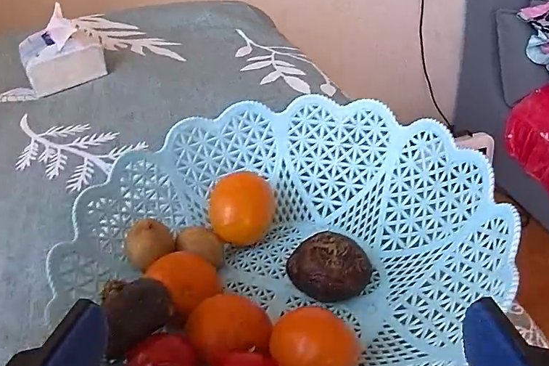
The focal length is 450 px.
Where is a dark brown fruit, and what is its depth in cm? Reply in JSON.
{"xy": [328, 265], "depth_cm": 21.0}
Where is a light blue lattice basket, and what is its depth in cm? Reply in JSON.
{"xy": [413, 196], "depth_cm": 24.1}
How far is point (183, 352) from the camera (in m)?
0.16
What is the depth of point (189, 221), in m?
0.27
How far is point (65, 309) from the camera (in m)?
0.18
